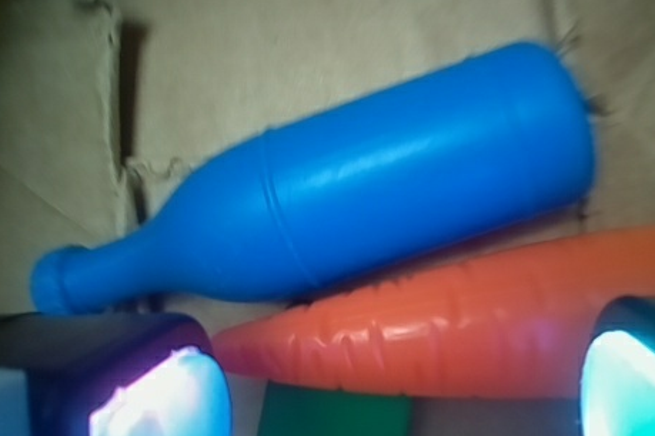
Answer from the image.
(1) If a pan meant to centre the blue bottle located at 478,146 went the wrong way, which edge of the view would the blue bottle located at 478,146 drift toward, left or right?
Solution: right
(2) Stitching this image onto the right end of a panorama, would the blue bottle located at 478,146 sit nearer the stitch line than the far edge?
Solution: no
(3) If one sentence says the orange carrot located at 497,324 is not left of centre and another says the orange carrot located at 497,324 is not right of centre, which sentence is correct, the second or the first?
Solution: the first
